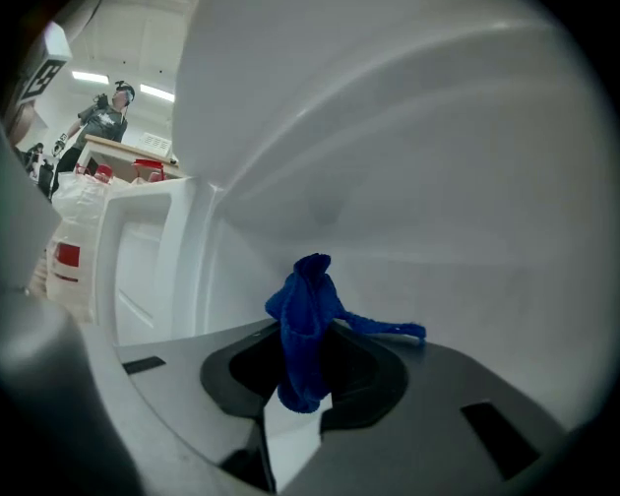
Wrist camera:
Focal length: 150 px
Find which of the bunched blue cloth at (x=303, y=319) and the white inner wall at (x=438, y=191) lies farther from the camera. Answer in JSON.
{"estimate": "white inner wall"}

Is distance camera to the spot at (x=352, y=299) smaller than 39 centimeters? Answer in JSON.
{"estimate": true}

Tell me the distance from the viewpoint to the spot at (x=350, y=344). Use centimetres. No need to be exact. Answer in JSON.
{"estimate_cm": 7}

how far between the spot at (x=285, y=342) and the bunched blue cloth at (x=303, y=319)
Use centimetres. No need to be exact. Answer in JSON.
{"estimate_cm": 2}

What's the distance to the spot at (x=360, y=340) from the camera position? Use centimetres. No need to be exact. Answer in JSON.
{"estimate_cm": 7}

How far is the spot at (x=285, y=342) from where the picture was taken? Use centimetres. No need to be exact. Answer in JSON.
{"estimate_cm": 8}

